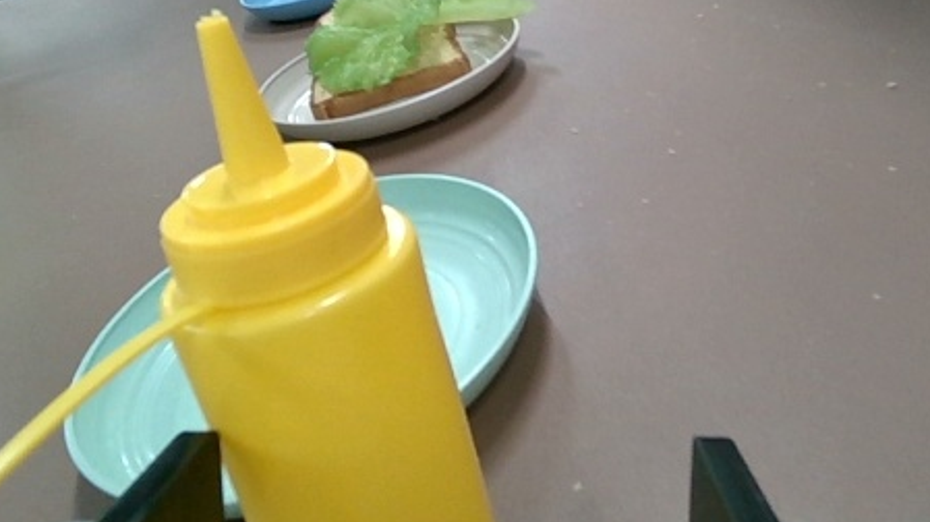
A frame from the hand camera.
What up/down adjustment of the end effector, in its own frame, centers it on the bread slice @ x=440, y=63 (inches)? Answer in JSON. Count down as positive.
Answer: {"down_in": -3.2}
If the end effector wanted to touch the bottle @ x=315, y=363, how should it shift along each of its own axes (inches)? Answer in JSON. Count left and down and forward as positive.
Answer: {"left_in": 0.8, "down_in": -1.3, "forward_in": -1.5}
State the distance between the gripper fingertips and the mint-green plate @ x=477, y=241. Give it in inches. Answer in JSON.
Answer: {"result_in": 8.3}
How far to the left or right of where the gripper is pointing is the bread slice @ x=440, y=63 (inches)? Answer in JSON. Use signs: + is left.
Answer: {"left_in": 1.6}
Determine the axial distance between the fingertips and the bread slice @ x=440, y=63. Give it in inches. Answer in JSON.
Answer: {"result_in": 16.3}
